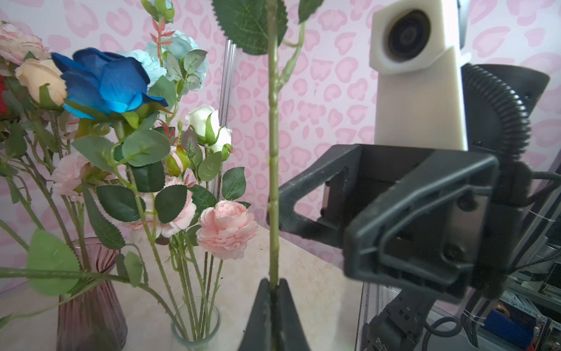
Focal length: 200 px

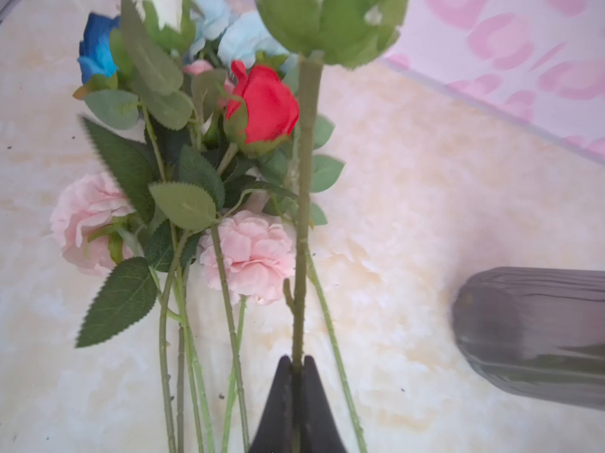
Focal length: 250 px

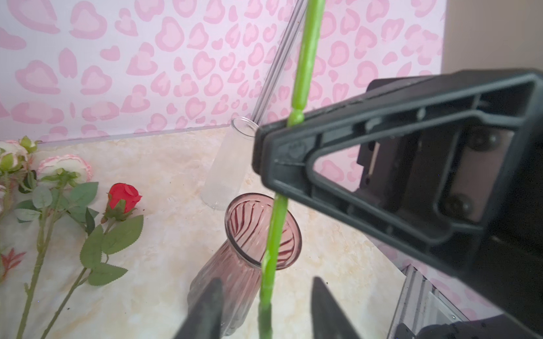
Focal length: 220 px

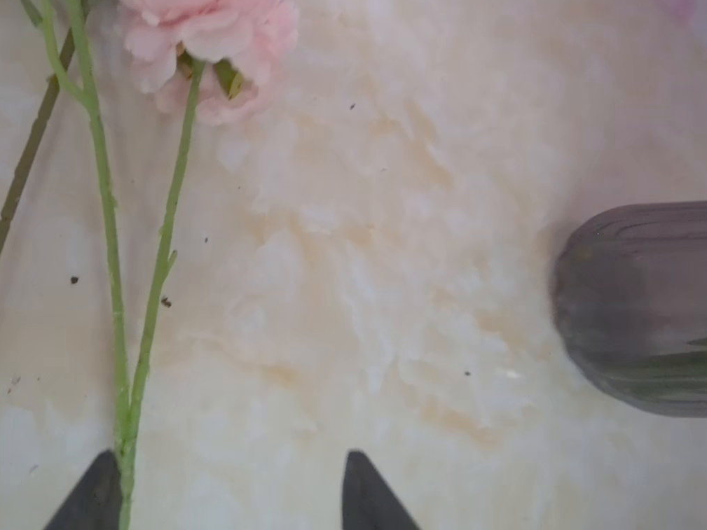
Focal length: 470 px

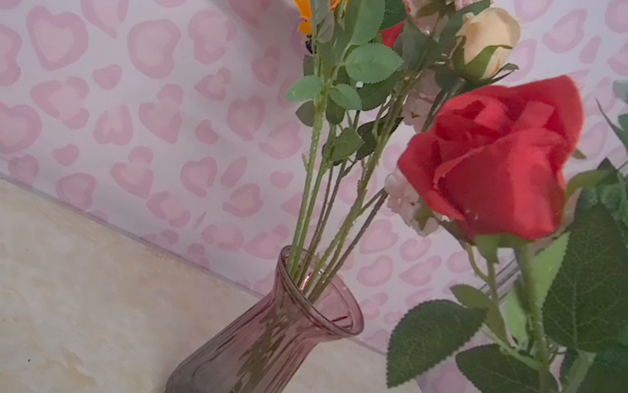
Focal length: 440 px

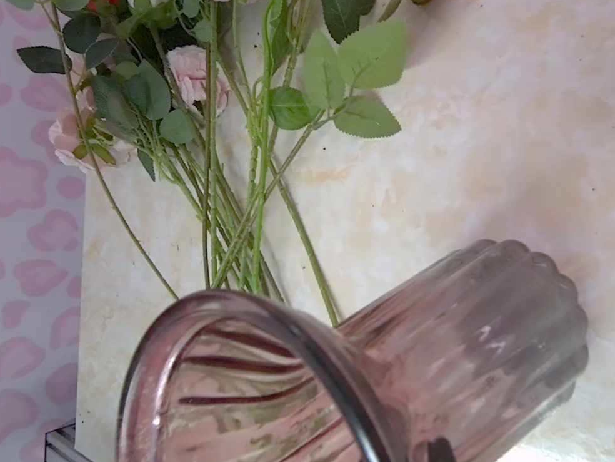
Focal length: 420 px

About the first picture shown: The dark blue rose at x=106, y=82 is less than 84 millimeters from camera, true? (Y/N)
N
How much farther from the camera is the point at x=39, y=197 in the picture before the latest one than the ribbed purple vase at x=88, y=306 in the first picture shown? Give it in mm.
219
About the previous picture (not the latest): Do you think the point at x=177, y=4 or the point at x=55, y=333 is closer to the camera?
point at x=55, y=333
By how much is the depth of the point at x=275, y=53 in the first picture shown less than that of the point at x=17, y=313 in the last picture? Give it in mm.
635
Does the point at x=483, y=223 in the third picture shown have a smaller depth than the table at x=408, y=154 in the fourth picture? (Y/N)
Y
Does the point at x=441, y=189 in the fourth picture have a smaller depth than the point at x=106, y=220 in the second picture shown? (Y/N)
N
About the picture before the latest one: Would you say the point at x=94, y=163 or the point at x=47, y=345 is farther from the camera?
point at x=94, y=163
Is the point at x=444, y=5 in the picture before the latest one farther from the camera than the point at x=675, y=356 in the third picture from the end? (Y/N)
Y
